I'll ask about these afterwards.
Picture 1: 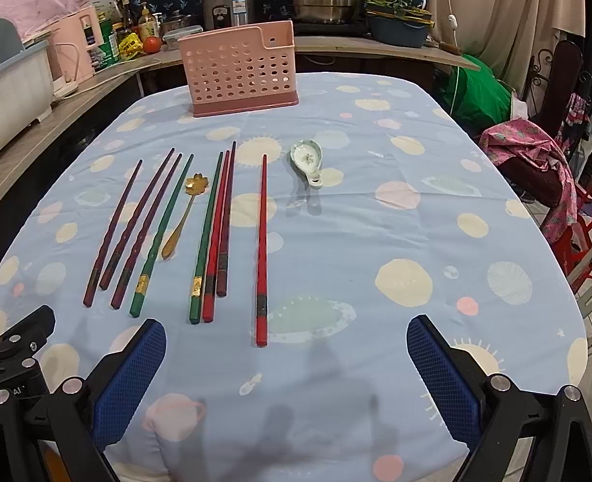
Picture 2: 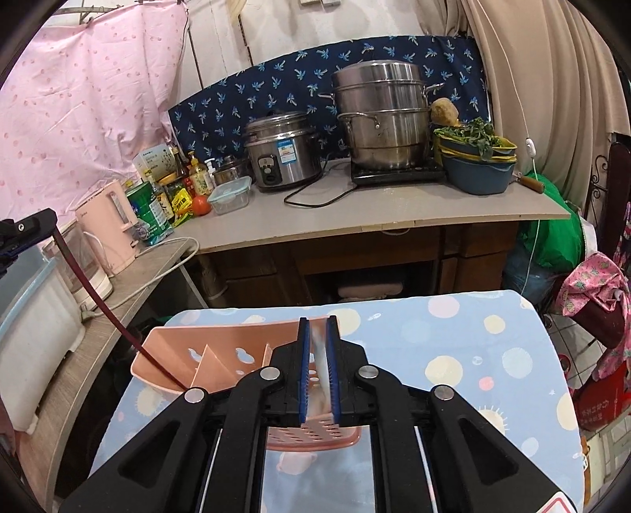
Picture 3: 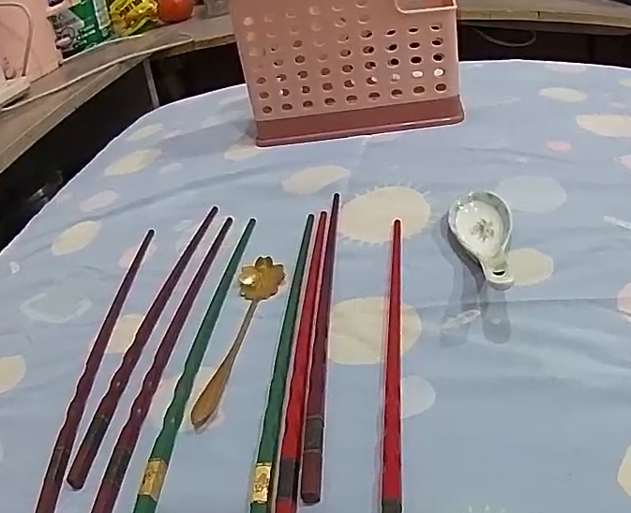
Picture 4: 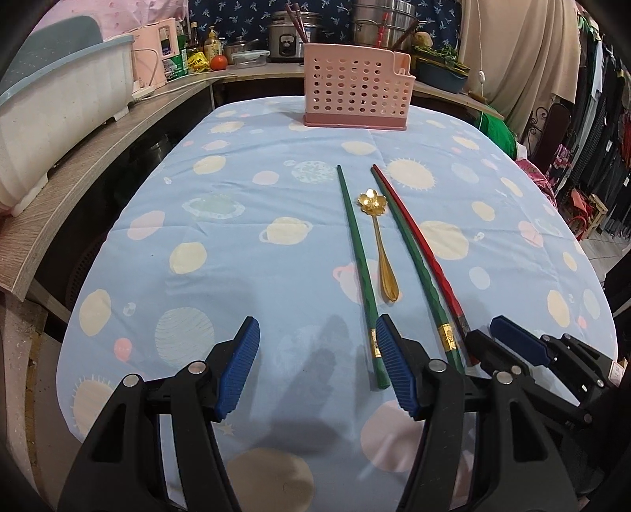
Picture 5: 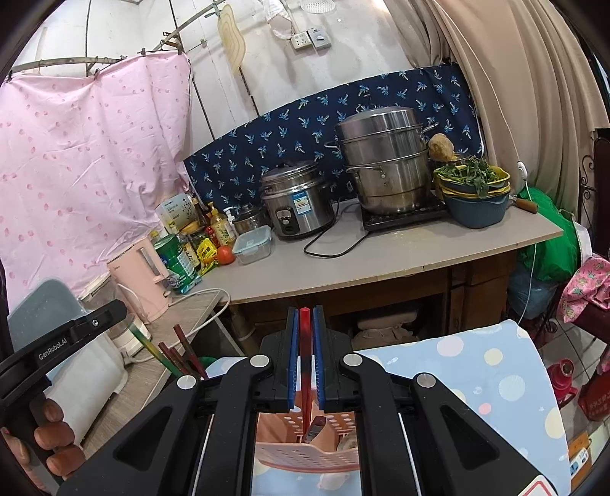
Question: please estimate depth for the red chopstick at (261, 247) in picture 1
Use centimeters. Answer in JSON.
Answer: {"answer_cm": 25.3}

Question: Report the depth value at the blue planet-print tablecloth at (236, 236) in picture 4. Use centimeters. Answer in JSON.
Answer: {"answer_cm": 20.2}

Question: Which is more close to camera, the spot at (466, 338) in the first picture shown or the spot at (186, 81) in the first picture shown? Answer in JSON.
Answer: {"answer": "spot at (466, 338) in the first picture shown"}

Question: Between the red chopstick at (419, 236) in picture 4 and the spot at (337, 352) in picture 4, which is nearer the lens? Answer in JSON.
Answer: {"answer": "spot at (337, 352) in picture 4"}

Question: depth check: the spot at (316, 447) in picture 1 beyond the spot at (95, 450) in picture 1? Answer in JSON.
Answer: {"answer": true}

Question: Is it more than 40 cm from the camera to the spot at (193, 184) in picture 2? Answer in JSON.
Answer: {"answer": true}

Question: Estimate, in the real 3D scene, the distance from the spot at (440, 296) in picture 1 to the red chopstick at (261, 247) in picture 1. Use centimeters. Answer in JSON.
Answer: {"answer_cm": 15.4}

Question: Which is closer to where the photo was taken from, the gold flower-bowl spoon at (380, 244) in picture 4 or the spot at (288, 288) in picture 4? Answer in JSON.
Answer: {"answer": "spot at (288, 288) in picture 4"}

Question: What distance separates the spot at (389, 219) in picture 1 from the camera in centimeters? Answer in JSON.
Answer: {"answer_cm": 27.2}

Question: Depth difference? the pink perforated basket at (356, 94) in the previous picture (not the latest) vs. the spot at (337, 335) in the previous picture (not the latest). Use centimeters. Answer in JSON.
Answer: {"answer_cm": 17.0}

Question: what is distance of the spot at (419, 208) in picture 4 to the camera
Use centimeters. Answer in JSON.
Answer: {"answer_cm": 23.3}

